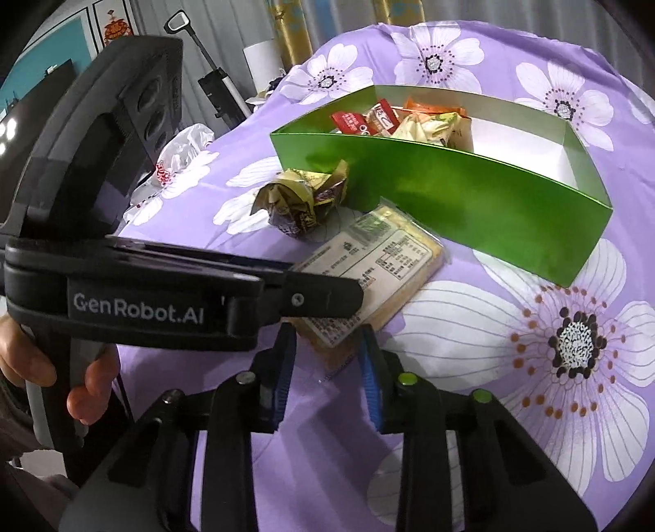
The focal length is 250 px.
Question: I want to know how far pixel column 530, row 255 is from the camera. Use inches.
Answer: Roughly 4.8in from the viewpoint.

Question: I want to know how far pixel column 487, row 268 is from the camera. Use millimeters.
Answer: Close to 141mm.

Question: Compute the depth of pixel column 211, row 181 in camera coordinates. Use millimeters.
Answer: The depth is 321mm.

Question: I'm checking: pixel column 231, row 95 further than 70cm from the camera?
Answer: Yep.

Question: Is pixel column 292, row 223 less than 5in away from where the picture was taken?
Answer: Nope.

